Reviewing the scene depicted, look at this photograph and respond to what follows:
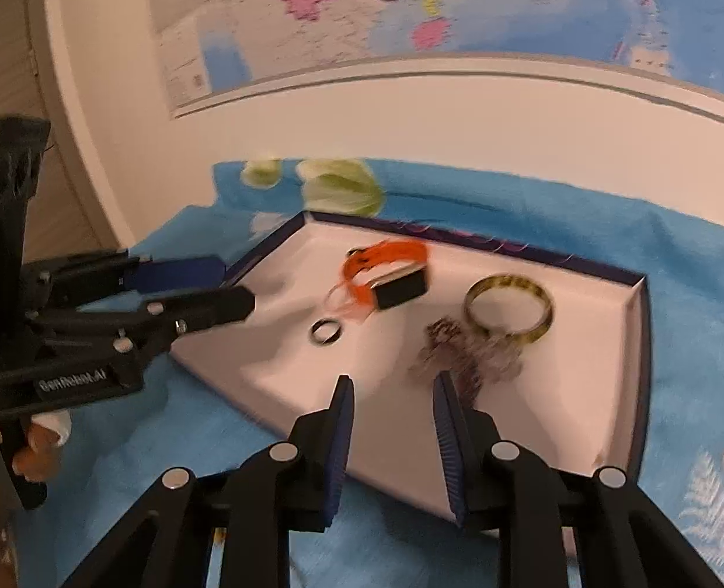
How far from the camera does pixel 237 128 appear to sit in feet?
1.534

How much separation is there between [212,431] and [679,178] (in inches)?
15.58

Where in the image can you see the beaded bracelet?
[460,355]

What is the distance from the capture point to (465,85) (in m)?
0.266

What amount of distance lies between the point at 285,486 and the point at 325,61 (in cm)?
38.7

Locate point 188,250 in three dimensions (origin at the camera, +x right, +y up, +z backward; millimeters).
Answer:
(-210, 52, -393)

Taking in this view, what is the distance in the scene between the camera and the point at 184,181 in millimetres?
651

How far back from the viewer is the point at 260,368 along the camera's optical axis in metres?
0.232

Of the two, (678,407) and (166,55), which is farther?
(166,55)

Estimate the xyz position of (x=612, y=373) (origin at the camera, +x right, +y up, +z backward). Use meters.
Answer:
(0.147, -0.048, -0.171)

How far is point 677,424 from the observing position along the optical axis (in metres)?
0.132

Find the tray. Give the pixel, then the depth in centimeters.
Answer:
[645,361], 14.6 centimeters

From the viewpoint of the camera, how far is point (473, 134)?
0.293m

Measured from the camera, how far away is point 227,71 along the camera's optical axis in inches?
15.97

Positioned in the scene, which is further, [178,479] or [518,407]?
[518,407]

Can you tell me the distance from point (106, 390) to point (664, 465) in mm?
252

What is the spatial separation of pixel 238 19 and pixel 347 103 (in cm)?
20.5

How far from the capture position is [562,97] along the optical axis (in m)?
0.223

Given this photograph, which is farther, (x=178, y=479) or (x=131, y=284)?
(x=131, y=284)
